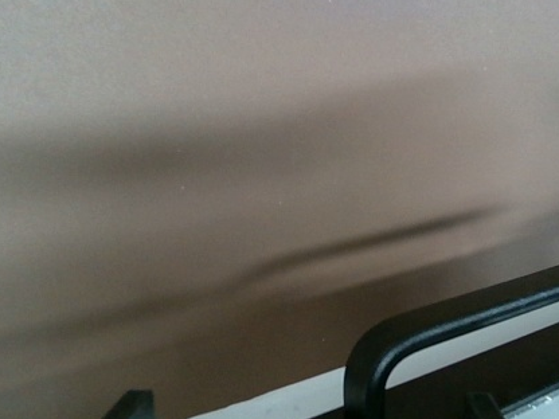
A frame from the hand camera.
**Question:** From the camera, how far is the handle at <512, 309>? Roughly is fine.
**Answer:** The handle at <512, 309> lies at roughly 16cm from the camera.

**Question:** What is the distance between the camera and the spot at pixel <461, 116>? Roughly is fine.
**Answer:** The distance between the lens and the spot at pixel <461, 116> is 32cm.

**Question:** I want to know how far the spot at pixel <527, 253> is from the camera. Roughly is fine.
**Answer:** Seen from the camera, the spot at pixel <527, 253> lies at a depth of 38cm.

**Question:** Give the depth of the spot at pixel <47, 18> relative to the camera. Roughly is fine.
**Answer:** Looking through the camera, the spot at pixel <47, 18> is about 22cm away.

**Question:** What's the z-distance of the spot at pixel <422, 28> from the camera? Roughly is fine.
**Answer:** The scene depth at the spot at pixel <422, 28> is 29cm.

**Question:** What's the range from the camera to the spot at pixel <363, 77>? Roughly is fine.
**Answer:** In camera coordinates, the spot at pixel <363, 77> has a depth of 29cm.

**Question:** I'd like to know the distance between the handle at <512, 309> and the spot at pixel <461, 116>. Roughly is fine.
**Answer:** As the crow flies, the handle at <512, 309> to the spot at pixel <461, 116> is 19cm.

**Question:** Can you tell how far the spot at pixel <225, 386> is from the camera? Roughly is fine.
**Answer:** The camera is separated from the spot at pixel <225, 386> by 30cm.

